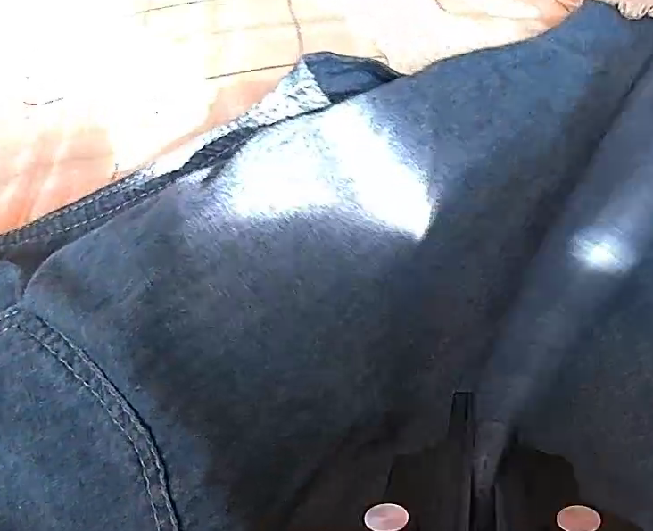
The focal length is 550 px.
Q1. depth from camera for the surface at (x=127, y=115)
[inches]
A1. 8.2 inches.

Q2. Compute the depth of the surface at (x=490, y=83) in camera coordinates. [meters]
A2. 0.168 meters.

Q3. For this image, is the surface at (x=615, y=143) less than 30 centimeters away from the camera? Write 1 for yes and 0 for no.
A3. 1

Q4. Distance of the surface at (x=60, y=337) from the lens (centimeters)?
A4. 11.9 centimeters.

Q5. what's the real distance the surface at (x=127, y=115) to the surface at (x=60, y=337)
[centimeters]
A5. 11.9 centimeters.

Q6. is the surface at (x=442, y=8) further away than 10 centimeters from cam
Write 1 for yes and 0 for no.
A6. 1

